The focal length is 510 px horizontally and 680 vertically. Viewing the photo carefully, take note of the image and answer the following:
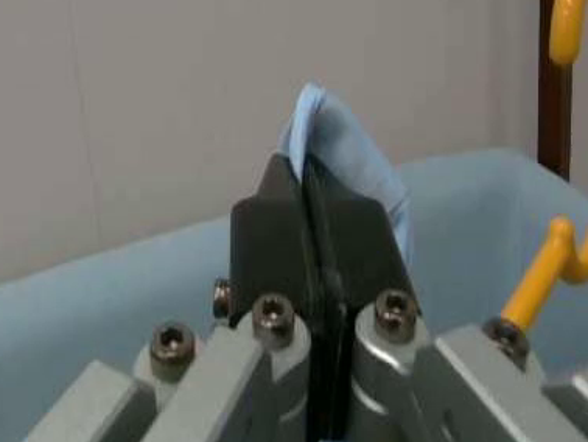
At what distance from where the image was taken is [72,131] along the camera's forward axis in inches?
25.92

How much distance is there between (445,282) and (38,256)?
1.970 ft

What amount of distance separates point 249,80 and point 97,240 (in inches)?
11.33

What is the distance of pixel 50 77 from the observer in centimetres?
63.4

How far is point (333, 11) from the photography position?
80.6 cm

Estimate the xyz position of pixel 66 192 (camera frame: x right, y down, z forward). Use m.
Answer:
(-0.314, -0.029, 0.666)

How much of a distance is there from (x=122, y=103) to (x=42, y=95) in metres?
0.10

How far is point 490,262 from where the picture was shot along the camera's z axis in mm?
823

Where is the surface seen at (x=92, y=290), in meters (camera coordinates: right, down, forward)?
(-0.243, 0.063, 0.589)

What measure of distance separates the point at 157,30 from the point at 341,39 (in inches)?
11.77

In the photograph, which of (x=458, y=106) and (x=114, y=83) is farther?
(x=458, y=106)

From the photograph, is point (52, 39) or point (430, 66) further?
point (430, 66)

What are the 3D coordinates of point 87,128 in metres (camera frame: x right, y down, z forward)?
(-0.284, -0.095, 0.667)

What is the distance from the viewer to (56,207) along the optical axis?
26.07 inches

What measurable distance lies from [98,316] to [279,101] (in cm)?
37.0

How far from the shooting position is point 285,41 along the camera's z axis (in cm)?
77.9

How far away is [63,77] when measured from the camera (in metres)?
0.64

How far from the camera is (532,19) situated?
952 millimetres

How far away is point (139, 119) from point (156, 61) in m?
0.07

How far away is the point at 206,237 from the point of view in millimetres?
656
